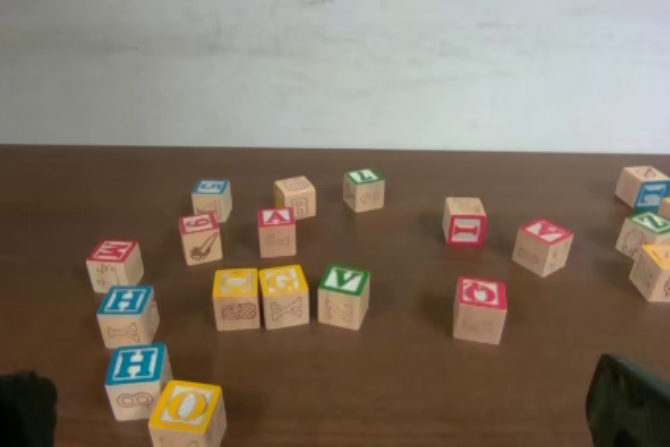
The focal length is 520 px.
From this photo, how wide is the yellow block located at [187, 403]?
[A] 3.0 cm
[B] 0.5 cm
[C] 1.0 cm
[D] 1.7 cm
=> A
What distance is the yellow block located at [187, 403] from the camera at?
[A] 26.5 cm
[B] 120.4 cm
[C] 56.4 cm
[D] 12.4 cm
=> A
